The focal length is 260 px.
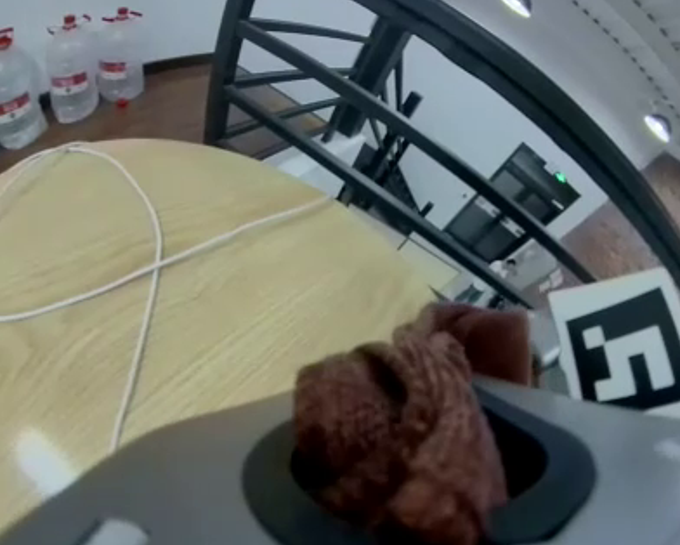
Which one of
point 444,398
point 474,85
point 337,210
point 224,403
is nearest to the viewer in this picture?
point 444,398

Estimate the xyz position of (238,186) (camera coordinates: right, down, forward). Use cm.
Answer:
(-10.9, -8.8, 27.1)

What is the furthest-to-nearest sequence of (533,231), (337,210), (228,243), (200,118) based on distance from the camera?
(200,118) > (533,231) > (337,210) > (228,243)

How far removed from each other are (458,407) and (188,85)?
7.357 feet

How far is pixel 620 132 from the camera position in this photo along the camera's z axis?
195.7 cm

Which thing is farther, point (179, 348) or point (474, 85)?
point (474, 85)

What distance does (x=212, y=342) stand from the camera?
0.615 feet

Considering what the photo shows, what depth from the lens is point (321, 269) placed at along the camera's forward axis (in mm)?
254

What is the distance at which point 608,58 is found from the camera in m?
1.549

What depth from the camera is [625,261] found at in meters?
2.140

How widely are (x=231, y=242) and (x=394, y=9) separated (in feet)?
1.351

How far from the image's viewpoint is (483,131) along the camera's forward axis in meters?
2.770

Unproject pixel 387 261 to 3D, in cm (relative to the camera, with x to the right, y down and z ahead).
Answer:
(5.3, -1.2, 28.9)

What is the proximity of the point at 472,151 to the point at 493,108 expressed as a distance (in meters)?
0.646

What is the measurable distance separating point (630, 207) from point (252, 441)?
57.9 cm

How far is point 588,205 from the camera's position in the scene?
104.49 inches

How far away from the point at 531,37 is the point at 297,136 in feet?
12.398

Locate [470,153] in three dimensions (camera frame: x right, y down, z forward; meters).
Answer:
(1.722, -1.632, 3.021)

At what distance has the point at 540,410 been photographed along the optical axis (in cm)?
6.1

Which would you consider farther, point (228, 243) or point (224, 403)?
point (228, 243)

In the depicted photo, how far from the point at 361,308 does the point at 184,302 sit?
0.482 ft

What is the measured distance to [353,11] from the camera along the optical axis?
1724mm
